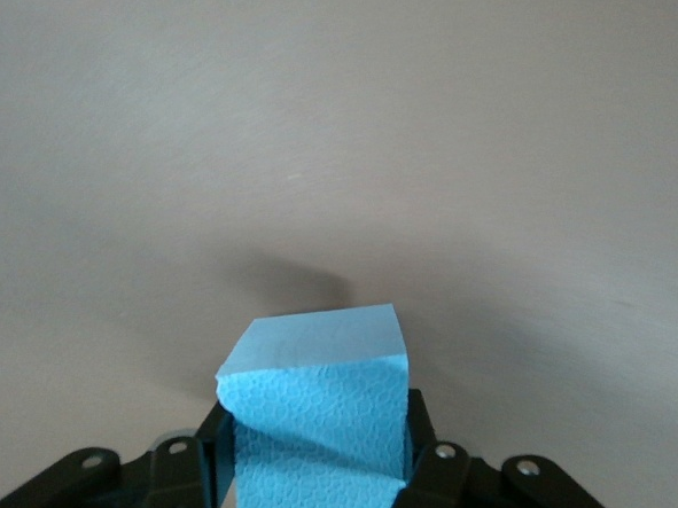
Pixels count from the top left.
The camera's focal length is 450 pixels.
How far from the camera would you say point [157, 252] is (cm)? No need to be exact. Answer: Somewhere near 22 centimetres.
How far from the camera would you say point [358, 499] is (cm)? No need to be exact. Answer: Somewhere near 14 centimetres.
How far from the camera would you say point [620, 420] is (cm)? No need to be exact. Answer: Somewhere near 22 centimetres.
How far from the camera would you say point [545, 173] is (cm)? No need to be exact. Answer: Somewhere near 21 centimetres.
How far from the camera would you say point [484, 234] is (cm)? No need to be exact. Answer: Somewhere near 21 centimetres.
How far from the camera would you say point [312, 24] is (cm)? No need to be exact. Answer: Somewhere near 21 centimetres.
